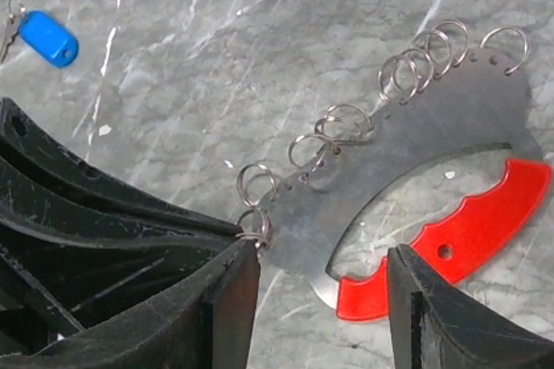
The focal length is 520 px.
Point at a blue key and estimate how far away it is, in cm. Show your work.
Location: (57, 45)
Edges: (37, 50), (60, 24)
Apparent span = sqrt((60 - 37)^2 + (50 - 24)^2) = 35 px
Physical span: about 2.1 cm
Distance from the camera = focal length * physical span / apparent span = 520 * 2.1 / 35 = 31.2 cm
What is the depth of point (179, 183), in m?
0.286
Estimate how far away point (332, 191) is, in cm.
25.9
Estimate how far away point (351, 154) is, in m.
0.259
